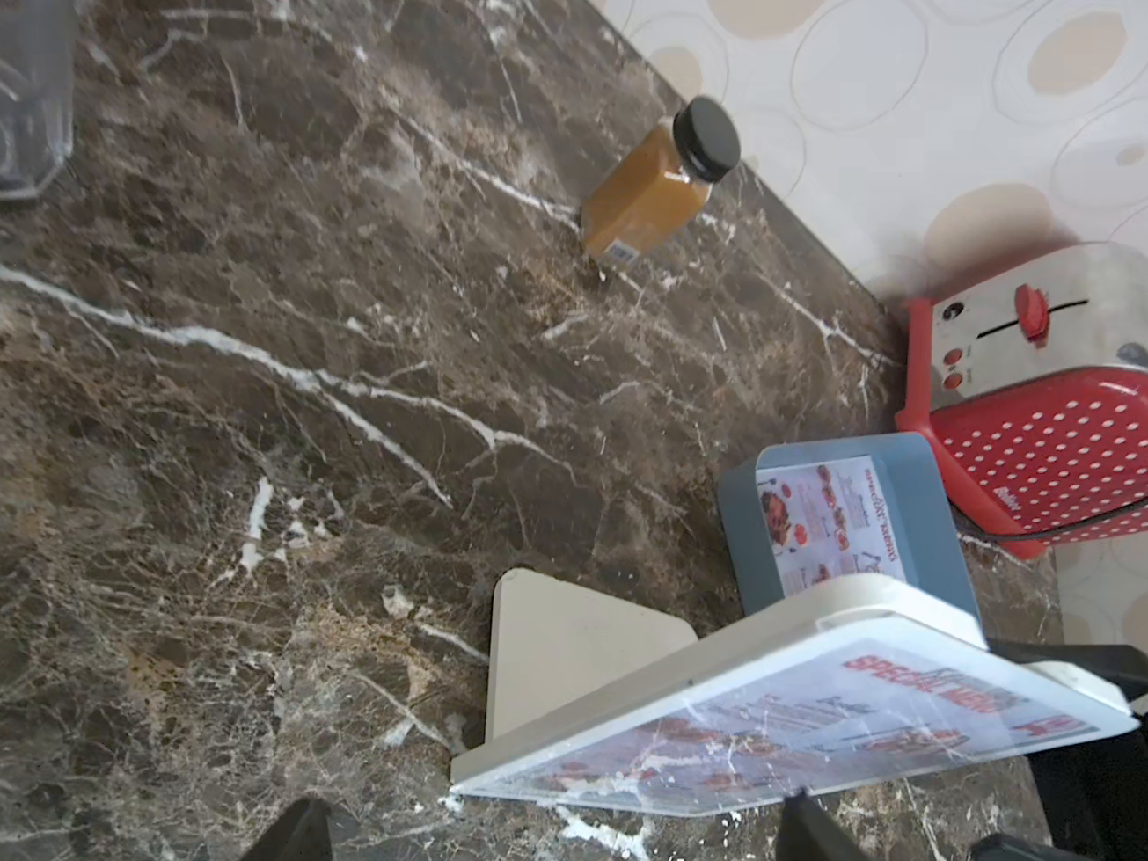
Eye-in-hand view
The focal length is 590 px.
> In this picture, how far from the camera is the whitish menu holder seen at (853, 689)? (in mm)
In this image, the depth of the whitish menu holder seen at (853, 689) is roughly 174 mm.
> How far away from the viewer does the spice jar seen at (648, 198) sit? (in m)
The spice jar seen at (648, 198) is at a depth of 0.357 m.
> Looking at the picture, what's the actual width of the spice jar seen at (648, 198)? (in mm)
The spice jar seen at (648, 198) is roughly 53 mm across.
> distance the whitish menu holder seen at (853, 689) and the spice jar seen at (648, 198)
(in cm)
Between the whitish menu holder seen at (853, 689) and the spice jar seen at (648, 198), the distance is 28.9 cm.
